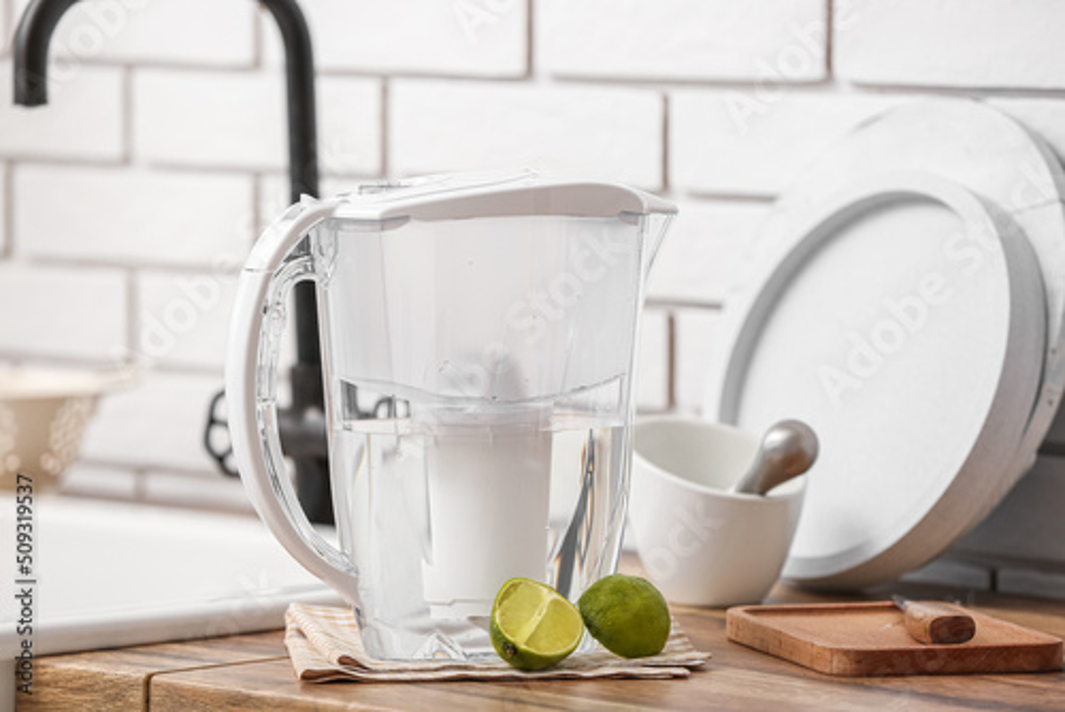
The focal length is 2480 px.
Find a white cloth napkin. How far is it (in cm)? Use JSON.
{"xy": [350, 659], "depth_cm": 133.4}
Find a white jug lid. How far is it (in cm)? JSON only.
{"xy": [497, 199], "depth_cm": 131.5}
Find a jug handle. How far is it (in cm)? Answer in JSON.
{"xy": [260, 391], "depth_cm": 134.2}
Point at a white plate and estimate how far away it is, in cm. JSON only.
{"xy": [889, 365], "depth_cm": 162.4}
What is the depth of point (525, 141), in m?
1.863
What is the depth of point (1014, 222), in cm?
158.0
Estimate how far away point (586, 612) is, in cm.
135.0
